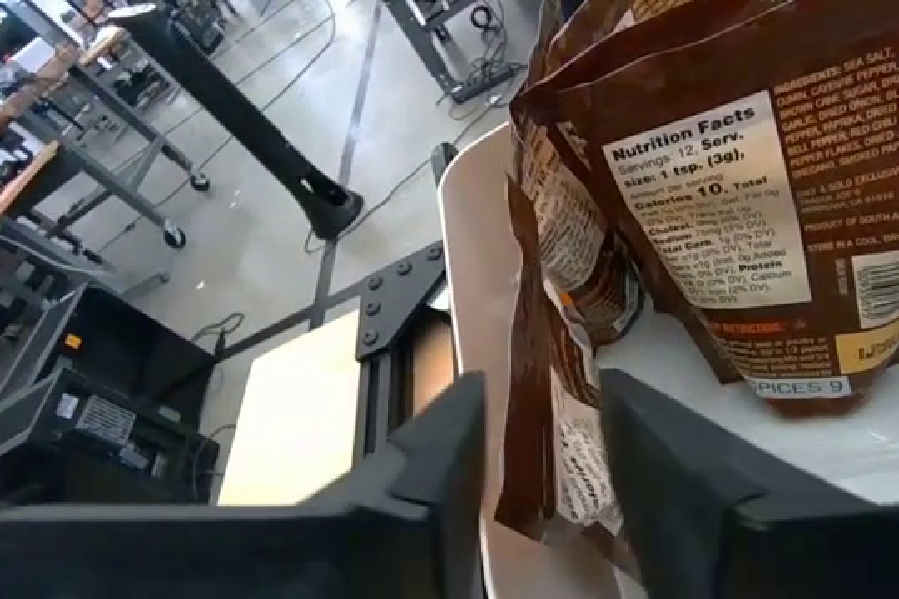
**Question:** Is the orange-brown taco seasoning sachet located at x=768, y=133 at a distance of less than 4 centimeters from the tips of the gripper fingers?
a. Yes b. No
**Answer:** b

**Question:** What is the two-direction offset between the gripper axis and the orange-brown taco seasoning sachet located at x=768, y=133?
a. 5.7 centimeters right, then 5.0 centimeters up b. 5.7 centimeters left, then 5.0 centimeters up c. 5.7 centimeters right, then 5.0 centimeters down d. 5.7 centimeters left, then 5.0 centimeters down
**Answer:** a

